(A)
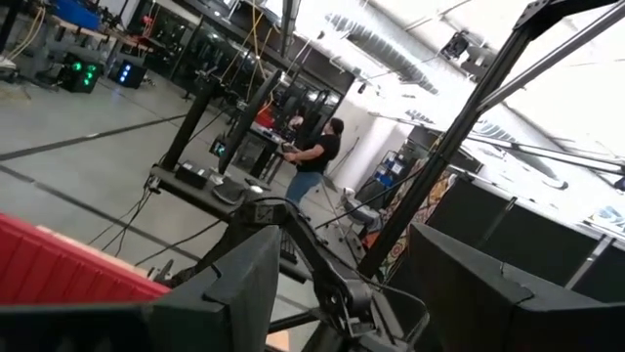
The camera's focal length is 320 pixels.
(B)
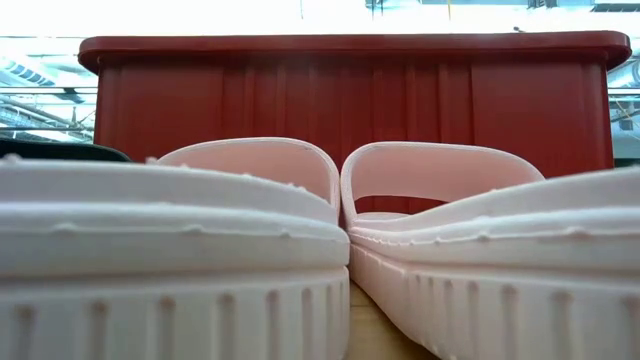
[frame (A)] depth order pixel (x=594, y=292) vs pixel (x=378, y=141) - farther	pixel (x=378, y=141)
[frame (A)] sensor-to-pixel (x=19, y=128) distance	2.7 m
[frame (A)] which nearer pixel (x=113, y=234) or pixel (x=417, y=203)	pixel (x=417, y=203)
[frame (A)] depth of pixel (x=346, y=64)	5.5 m
